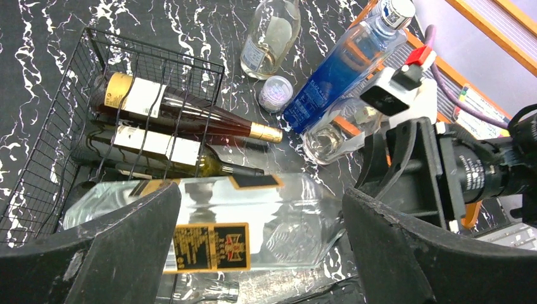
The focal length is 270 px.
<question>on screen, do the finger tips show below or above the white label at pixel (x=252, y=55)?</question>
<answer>The finger tips appear below the white label at pixel (x=252, y=55) in the image.</answer>
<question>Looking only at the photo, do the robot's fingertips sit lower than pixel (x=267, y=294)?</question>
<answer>No.</answer>
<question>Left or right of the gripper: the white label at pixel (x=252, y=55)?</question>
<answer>For the white label at pixel (x=252, y=55), it's left.</answer>
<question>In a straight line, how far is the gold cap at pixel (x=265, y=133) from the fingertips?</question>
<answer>Something like 14.1 in.</answer>
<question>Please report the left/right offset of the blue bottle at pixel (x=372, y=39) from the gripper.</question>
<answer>For the blue bottle at pixel (x=372, y=39): 5.5 in to the right.</answer>
